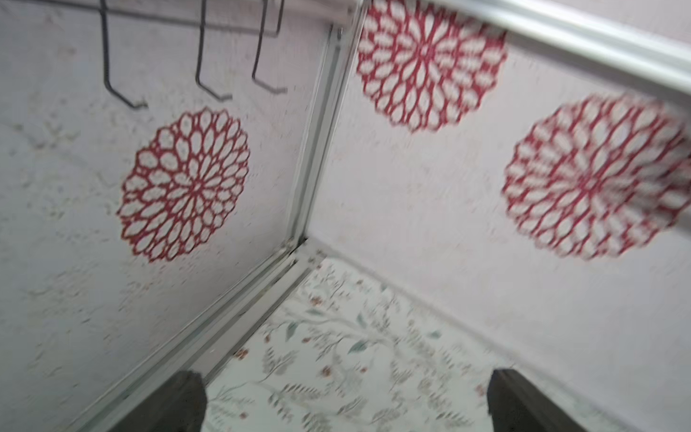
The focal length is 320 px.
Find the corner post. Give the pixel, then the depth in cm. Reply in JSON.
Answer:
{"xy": [323, 121], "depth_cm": 49.9}

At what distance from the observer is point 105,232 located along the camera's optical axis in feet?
0.904

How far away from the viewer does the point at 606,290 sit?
43.9 cm

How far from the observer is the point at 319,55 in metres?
0.439

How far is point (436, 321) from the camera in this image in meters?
0.491

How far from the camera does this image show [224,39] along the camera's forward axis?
0.288m

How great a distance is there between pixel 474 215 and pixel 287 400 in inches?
13.56

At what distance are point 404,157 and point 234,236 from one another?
27.1cm

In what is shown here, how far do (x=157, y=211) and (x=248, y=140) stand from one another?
126mm

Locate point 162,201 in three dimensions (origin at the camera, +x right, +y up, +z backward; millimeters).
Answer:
(-174, 14, -315)

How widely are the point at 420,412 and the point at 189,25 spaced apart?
432 mm

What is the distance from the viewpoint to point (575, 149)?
392 millimetres

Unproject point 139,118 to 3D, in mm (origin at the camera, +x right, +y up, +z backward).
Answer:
(-160, 72, -255)

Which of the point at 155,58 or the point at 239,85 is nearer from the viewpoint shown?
the point at 155,58

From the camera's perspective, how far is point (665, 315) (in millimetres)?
418

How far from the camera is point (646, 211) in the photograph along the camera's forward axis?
1.261 ft

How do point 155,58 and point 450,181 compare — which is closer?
point 155,58

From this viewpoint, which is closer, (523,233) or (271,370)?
(271,370)
